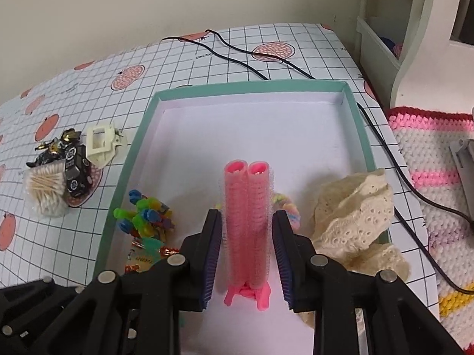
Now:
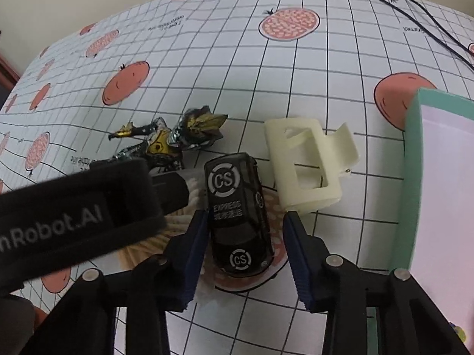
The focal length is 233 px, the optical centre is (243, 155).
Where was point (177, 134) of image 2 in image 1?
[60, 141]
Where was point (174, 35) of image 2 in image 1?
[72, 96]
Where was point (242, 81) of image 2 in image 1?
[95, 116]
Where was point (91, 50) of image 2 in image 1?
[28, 110]
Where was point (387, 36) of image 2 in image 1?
[179, 68]
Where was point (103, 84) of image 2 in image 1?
[35, 130]
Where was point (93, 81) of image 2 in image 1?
[30, 129]
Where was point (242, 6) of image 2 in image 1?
[109, 71]
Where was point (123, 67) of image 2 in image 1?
[45, 118]
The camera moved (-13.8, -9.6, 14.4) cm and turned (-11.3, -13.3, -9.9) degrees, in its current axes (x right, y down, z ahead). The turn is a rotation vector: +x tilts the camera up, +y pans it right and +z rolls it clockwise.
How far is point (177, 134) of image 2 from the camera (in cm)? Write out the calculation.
Same point in image 1: (60, 141)
Lens distortion: too large to triangulate
Depth ≈ 14.0 cm
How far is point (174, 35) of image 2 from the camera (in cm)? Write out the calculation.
Same point in image 1: (72, 96)
Lens distortion: too large to triangulate
Depth ≈ 25.3 cm
